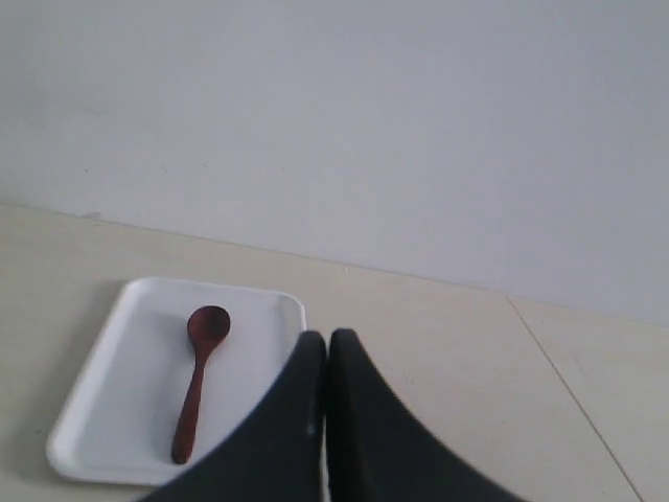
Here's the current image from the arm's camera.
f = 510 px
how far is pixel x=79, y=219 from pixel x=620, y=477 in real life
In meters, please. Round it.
0.70 m
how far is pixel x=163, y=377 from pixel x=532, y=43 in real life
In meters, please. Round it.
0.55 m
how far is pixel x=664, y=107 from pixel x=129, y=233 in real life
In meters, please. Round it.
0.72 m
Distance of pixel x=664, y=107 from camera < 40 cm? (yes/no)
no
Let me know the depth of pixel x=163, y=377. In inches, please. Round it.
19 in
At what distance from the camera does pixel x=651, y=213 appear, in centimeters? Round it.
73 cm
